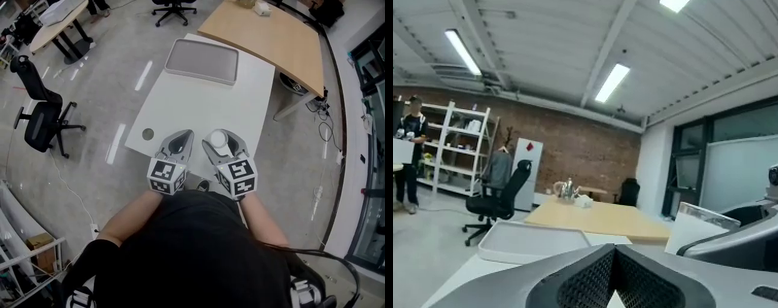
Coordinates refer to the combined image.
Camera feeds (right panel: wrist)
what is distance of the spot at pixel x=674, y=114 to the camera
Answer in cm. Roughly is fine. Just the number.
291
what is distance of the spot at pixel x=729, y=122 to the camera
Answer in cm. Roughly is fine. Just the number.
204
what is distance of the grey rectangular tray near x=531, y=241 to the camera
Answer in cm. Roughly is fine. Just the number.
53
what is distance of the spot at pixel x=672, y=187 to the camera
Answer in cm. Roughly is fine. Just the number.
308
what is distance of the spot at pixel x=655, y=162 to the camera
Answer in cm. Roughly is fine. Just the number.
339
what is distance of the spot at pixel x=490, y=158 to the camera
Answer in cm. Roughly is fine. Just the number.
352
